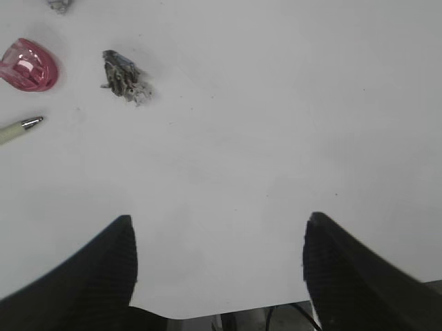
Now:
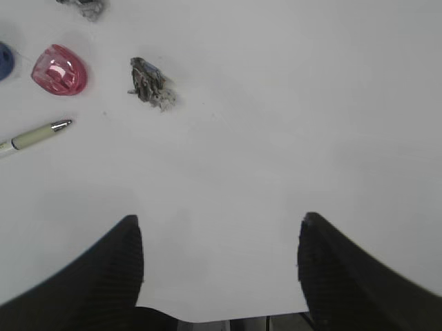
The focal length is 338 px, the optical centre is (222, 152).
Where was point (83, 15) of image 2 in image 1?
[51, 7]
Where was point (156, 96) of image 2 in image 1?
[131, 90]
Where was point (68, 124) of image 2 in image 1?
[39, 121]
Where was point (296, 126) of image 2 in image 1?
[276, 118]
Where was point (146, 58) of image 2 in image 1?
[118, 51]
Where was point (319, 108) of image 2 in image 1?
[298, 99]
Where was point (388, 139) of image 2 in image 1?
[367, 128]
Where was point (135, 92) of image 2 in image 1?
[108, 86]
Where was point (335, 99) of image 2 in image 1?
[314, 89]
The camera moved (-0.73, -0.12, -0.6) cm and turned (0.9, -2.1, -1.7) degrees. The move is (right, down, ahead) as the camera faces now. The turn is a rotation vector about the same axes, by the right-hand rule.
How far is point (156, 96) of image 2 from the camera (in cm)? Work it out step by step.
Match in image 1: (131, 90)
Lens distortion: small
With the camera's turn undone = (131, 90) rotated by (-0.9, 2.1, 1.7) degrees = (146, 94)
Parallax in x = 146 - 156 = -10 px
Pixels from centre = 146 - 222 = -76 px
Depth = (focal length · move right - pixels from centre · move ahead) / parallax = (338 · (-0.73) - (-76) · (-0.6)) / (-10) = (-246.74 - 45.6) / (-10) = -292.34 / (-10) = 29.2 cm
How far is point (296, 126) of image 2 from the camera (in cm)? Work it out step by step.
Match in image 1: (276, 118)
Lens distortion: small
With the camera's turn undone = (276, 118) rotated by (-0.9, 2.1, 1.7) degrees = (290, 125)
Parallax in x = 290 - 296 = -6 px, too small to triangulate
Estimated depth ≈ 31.4 cm
